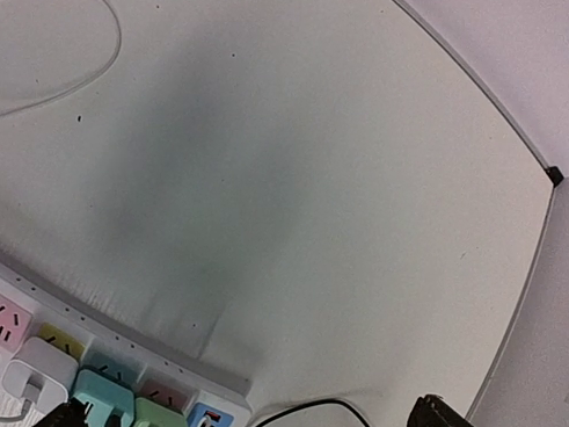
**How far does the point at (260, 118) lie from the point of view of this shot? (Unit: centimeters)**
around 32.7cm

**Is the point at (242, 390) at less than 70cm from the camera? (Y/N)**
Y

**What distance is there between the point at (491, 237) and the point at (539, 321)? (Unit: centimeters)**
around 15.1cm

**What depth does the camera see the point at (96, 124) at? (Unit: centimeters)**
around 27.4cm

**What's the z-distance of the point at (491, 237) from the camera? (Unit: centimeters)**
around 44.0cm

